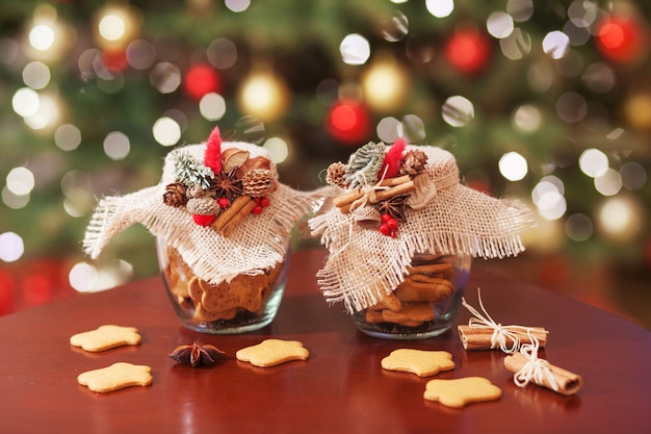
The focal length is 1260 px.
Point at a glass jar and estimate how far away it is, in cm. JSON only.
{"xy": [223, 297], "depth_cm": 103.9}
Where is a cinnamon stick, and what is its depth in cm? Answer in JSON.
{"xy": [487, 334], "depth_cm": 100.2}
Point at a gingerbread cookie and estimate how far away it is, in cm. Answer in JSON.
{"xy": [115, 377], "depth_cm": 93.4}
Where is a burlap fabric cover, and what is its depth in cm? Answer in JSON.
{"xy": [200, 239], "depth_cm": 102.7}
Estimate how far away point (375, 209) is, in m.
1.013
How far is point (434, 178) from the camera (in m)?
1.027
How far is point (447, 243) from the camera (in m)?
1.020
